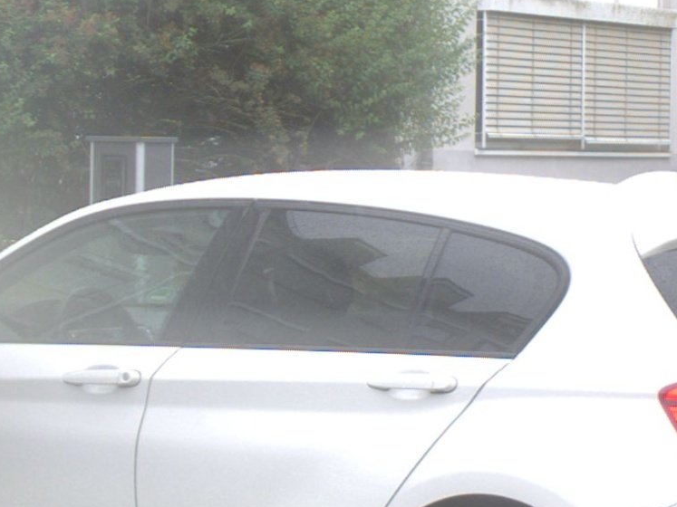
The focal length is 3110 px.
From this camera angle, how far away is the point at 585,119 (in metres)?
29.8

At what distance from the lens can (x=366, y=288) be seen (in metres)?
7.78

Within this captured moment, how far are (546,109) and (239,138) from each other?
13.2 meters

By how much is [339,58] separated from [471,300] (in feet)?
27.2

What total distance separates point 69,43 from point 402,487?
782 cm

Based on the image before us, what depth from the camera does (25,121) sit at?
15178 mm

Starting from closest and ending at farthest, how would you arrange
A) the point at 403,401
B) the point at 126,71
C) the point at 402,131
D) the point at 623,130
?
the point at 403,401 < the point at 126,71 < the point at 402,131 < the point at 623,130

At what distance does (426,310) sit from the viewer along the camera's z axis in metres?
7.69

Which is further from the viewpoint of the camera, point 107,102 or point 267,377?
point 107,102

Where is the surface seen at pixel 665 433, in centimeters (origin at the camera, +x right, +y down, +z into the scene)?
(77, 42, 734)

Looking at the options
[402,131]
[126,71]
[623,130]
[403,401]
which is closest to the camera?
[403,401]

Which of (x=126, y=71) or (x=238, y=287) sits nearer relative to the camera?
(x=238, y=287)

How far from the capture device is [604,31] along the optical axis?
30.1 metres

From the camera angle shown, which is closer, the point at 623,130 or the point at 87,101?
the point at 87,101

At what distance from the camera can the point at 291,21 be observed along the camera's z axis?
15.7 m

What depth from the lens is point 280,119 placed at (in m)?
15.7

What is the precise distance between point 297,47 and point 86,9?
44.4 inches

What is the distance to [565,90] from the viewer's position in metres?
29.4

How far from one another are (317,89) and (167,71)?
0.92 metres

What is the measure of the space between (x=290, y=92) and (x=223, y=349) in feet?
26.1

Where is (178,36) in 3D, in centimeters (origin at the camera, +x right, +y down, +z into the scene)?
(-81, -110, 1578)

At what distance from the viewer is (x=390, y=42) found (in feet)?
52.7

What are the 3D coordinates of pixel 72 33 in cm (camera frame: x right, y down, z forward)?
(-130, -107, 1512)
